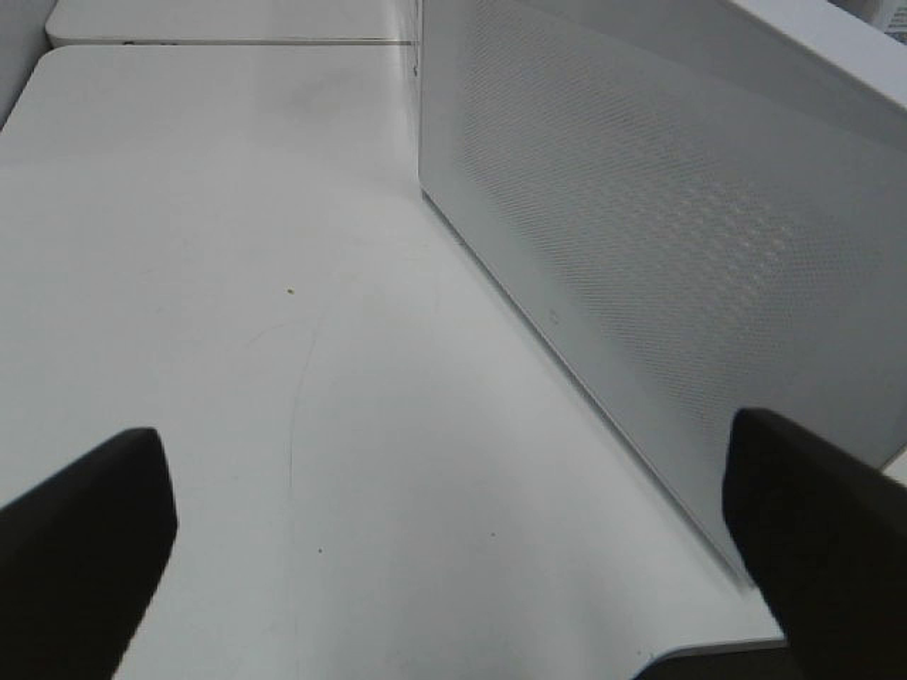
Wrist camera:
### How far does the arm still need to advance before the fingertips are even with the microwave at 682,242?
About 0.197 m along the axis.

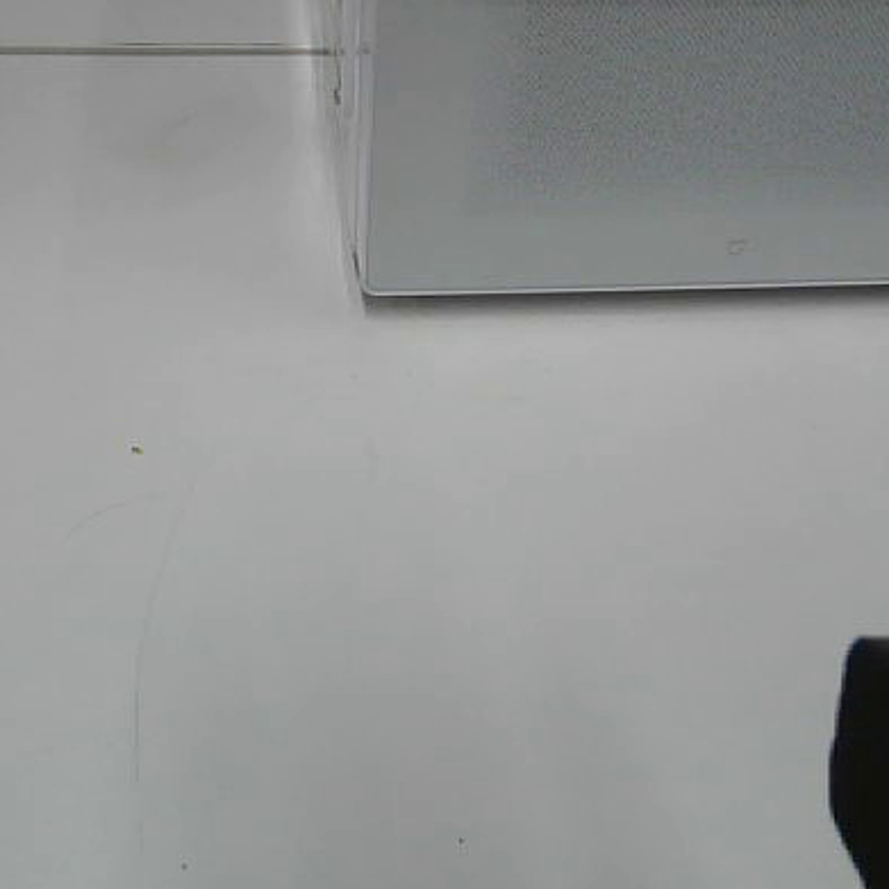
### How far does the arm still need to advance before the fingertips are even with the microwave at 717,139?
About 0.401 m along the axis.

